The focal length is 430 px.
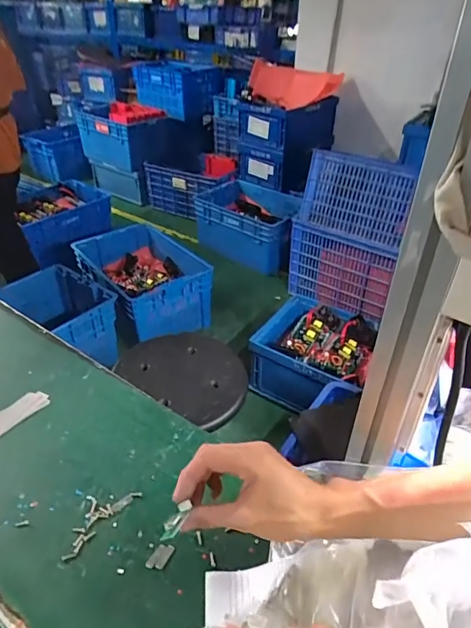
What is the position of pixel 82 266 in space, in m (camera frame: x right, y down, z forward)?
(-0.657, -0.203, 1.863)

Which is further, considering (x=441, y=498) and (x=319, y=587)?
(x=319, y=587)

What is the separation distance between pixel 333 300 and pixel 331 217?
1.295 feet

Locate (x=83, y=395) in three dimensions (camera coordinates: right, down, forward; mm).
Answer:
(-225, 121, 640)

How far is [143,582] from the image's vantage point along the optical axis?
438 millimetres

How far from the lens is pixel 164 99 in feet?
8.571

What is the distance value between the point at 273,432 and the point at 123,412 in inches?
37.61

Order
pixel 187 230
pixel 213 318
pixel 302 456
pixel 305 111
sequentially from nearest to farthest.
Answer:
pixel 302 456 < pixel 213 318 < pixel 305 111 < pixel 187 230

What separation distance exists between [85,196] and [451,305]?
2219 millimetres

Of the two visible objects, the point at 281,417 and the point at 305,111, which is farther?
the point at 305,111

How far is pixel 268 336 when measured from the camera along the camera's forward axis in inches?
61.34

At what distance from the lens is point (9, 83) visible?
1282 millimetres

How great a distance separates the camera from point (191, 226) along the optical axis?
2769 mm

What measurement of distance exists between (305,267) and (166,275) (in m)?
0.638

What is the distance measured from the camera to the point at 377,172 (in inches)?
65.37

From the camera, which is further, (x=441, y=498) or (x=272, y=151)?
(x=272, y=151)

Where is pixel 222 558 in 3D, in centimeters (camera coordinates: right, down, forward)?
(-1.3, 25.8, 45.7)

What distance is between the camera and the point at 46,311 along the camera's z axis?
5.841ft

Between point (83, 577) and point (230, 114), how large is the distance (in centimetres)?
239.7

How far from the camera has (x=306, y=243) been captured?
1935 millimetres

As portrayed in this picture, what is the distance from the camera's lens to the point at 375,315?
194.9 cm

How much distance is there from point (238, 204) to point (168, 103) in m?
0.797

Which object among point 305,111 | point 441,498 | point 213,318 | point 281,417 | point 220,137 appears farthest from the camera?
point 220,137
